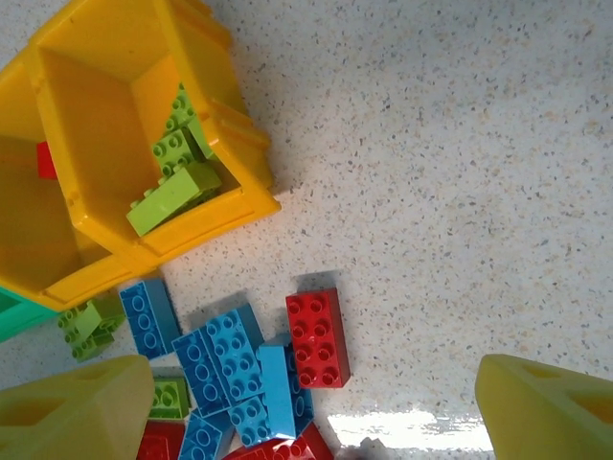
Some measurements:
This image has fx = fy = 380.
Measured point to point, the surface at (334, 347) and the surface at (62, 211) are thirty centimetres apart.
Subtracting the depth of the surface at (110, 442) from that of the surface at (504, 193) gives fifteen centimetres.
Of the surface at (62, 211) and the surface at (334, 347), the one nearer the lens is the surface at (334, 347).
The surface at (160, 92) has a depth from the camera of thirty-two centimetres.
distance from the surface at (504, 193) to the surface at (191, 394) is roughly twenty-nine centimetres
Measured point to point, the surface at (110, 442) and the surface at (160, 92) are thirty centimetres apart.
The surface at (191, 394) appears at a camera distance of thirty-two centimetres.
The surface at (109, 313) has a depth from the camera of thirty-two centimetres.
